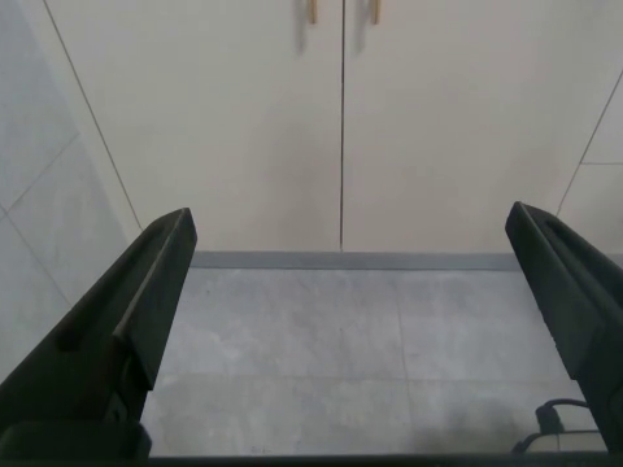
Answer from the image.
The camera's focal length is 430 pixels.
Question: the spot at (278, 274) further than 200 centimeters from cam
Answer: No

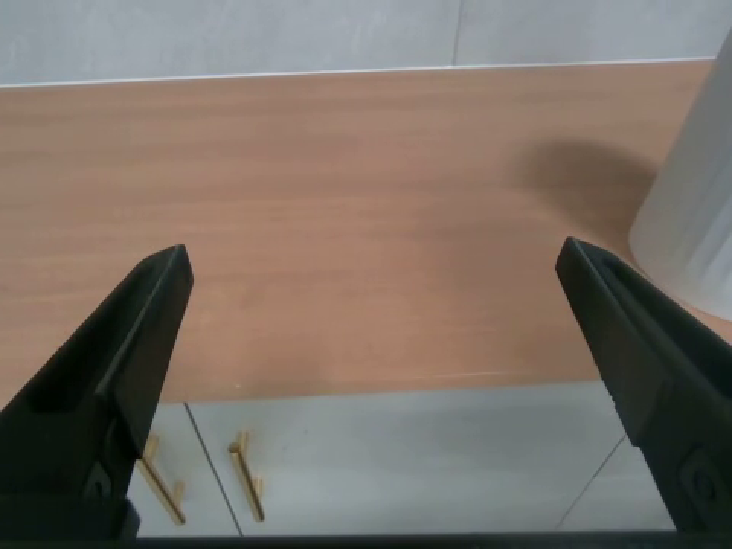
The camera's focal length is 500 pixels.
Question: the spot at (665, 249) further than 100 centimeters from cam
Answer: No

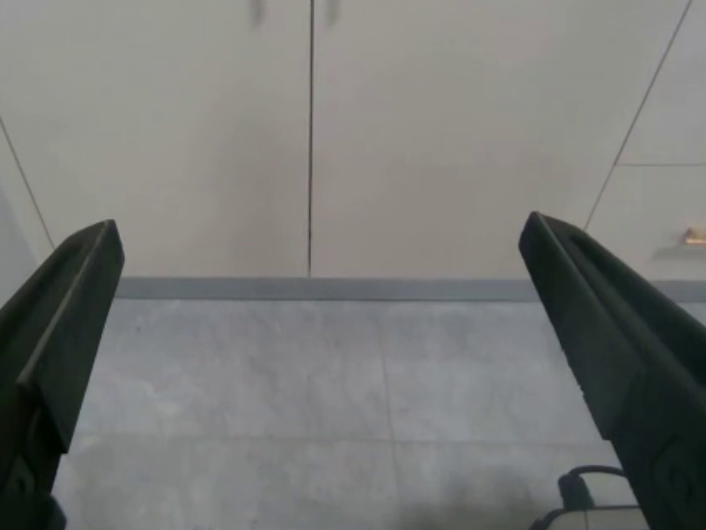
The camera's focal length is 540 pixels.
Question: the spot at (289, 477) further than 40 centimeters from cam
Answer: Yes

